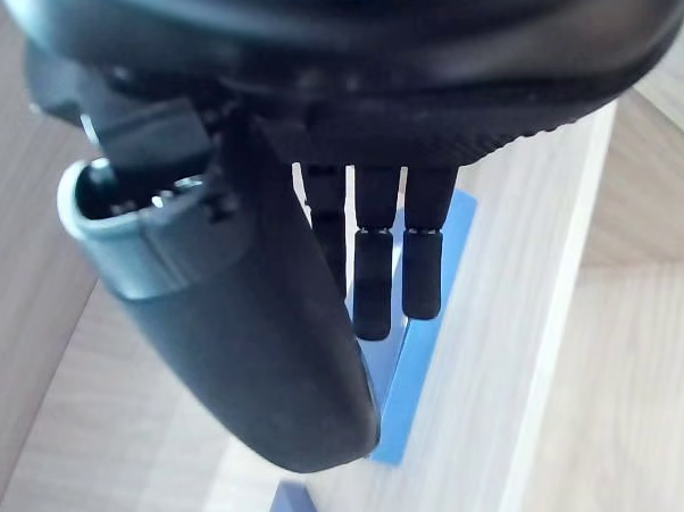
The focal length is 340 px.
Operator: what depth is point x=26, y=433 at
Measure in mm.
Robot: 441 mm
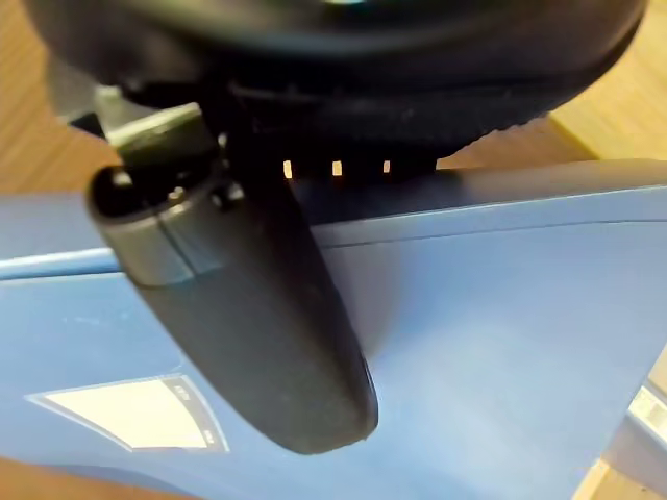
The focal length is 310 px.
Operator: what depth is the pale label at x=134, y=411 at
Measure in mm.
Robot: 128 mm
